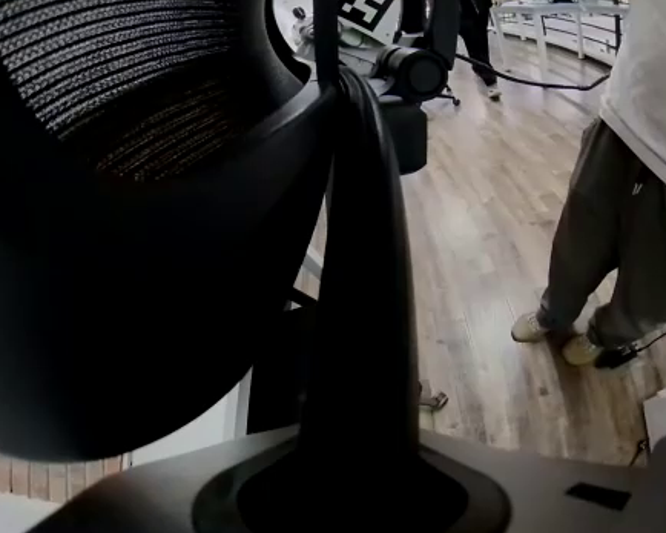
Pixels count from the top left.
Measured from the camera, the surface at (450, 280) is 1.07m away.
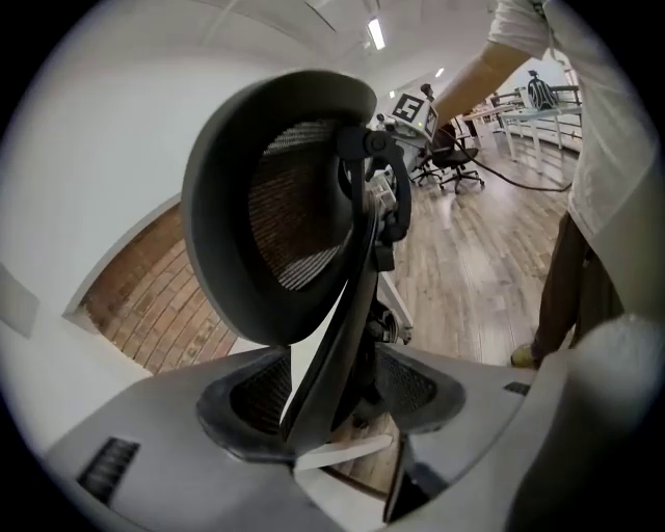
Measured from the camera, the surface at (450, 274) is 1.13m away.
